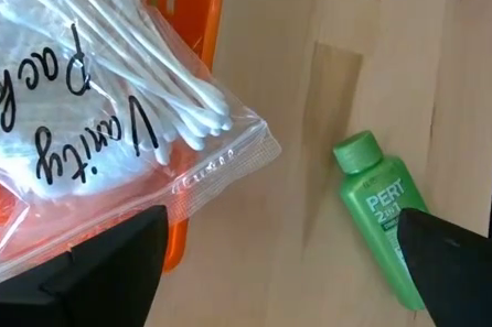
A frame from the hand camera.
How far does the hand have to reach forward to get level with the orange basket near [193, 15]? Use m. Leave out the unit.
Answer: 0.059
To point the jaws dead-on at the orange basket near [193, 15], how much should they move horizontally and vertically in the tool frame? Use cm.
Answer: 3.3 left, 6.4 up
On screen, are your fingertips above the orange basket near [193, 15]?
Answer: no
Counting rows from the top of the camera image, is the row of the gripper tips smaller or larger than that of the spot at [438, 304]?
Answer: smaller
